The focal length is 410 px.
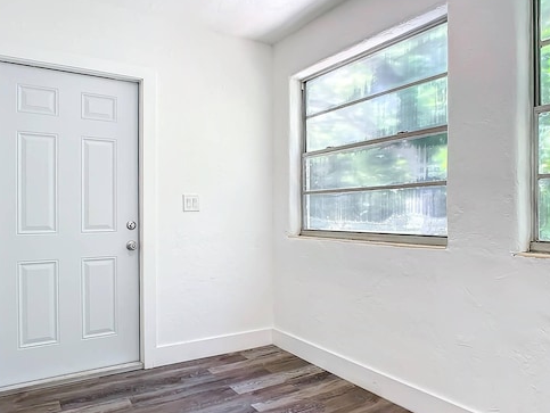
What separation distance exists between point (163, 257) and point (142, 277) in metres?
0.20

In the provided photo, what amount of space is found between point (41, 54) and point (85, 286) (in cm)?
150

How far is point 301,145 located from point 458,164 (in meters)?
1.46

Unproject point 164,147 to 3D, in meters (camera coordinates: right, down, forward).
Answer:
(-0.80, -0.42, 2.97)

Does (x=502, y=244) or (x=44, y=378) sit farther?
(x=44, y=378)

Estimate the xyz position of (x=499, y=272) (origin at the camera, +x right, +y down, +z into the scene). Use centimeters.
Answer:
(101, 30, 189)

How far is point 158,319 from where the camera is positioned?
9.58ft

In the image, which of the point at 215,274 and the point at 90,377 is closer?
the point at 90,377

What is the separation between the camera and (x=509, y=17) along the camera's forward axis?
6.21ft

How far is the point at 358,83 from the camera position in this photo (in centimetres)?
285

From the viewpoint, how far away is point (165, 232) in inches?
117

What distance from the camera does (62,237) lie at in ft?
8.71

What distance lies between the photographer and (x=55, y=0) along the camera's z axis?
8.57 ft

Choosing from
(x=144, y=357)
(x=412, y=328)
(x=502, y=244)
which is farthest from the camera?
(x=144, y=357)

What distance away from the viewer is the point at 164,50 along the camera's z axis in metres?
3.00

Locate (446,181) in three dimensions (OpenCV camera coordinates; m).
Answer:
(0.88, -0.13, 2.15)

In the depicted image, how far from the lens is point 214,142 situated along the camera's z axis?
126 inches

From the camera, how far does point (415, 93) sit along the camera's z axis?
2.43m

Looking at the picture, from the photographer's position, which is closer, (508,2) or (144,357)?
(508,2)

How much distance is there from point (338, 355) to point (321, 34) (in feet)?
7.27

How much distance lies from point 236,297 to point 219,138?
1265 mm

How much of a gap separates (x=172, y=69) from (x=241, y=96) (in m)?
0.59

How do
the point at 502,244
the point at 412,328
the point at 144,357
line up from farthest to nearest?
the point at 144,357, the point at 412,328, the point at 502,244
